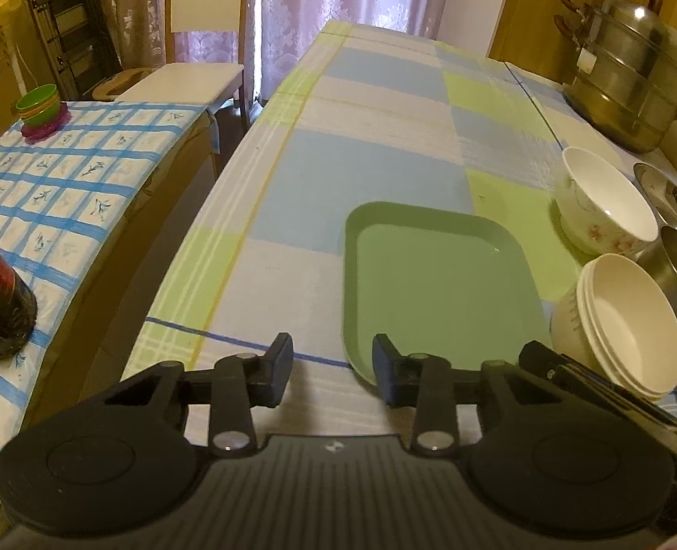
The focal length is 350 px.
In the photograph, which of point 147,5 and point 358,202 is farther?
point 147,5

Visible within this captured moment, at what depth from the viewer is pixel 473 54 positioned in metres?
0.603

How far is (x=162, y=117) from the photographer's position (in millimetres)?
796

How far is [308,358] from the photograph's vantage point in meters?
0.190

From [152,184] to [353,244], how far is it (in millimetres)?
666

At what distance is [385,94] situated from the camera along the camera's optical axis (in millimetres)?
399

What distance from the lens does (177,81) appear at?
105.2 centimetres

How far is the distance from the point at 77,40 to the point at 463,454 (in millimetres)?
2300

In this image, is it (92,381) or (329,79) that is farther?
(92,381)

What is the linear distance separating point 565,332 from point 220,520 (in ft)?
0.755

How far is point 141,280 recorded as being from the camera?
29.11 inches

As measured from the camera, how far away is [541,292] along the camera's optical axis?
241 mm

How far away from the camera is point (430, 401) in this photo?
0.078 m

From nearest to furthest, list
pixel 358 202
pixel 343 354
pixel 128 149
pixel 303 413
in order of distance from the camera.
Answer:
pixel 303 413 < pixel 343 354 < pixel 358 202 < pixel 128 149

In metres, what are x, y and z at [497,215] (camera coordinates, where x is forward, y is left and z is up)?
(0.287, -0.142, 0.052)

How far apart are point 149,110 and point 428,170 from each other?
898 millimetres

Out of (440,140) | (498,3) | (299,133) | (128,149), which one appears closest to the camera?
(299,133)

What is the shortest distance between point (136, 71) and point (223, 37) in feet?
1.914

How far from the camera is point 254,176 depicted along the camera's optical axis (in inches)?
10.70

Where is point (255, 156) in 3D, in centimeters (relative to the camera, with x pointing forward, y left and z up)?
(28.8, 7.3, 10.4)

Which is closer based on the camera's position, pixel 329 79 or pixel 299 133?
pixel 299 133

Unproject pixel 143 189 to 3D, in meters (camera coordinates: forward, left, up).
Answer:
(0.664, 0.430, 0.182)

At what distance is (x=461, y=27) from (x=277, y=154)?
101.3 cm
